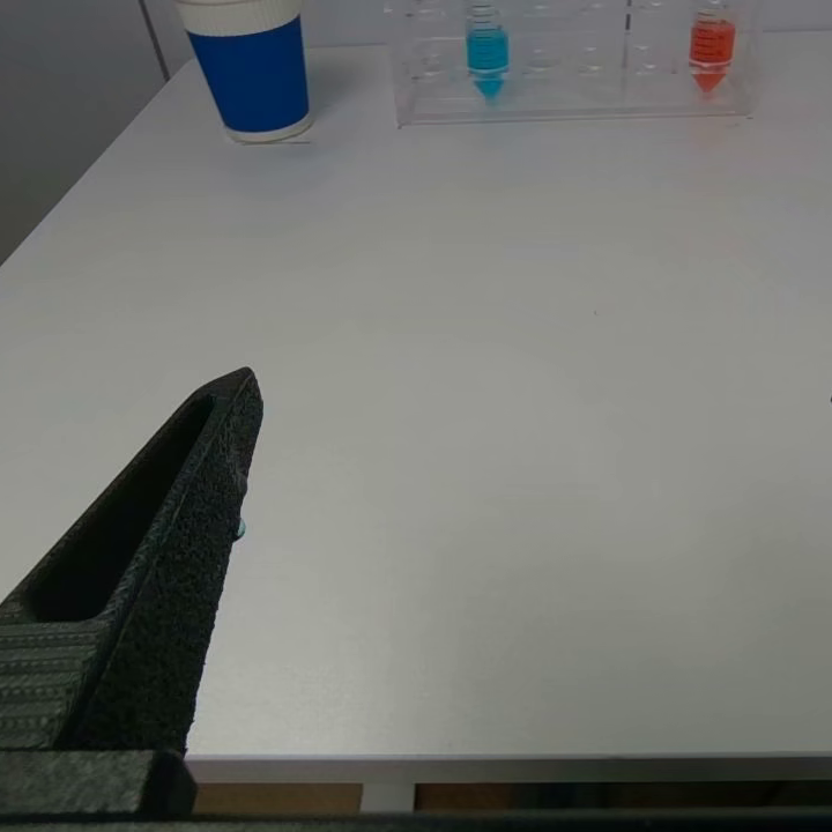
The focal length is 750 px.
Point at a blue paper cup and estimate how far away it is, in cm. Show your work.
Position in the image: (265, 105)
Opposite edges: (205, 72), (304, 63)
Apparent size = √((304 − 205)² + (72 − 63)²) = 99 px
True size ≈ 6.2 cm
Distance = focal length × true size ÷ apparent size = 750 × 6.2 ÷ 99 = 47.0 cm
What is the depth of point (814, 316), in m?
0.336
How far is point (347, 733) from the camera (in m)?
0.212
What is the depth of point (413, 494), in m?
0.272
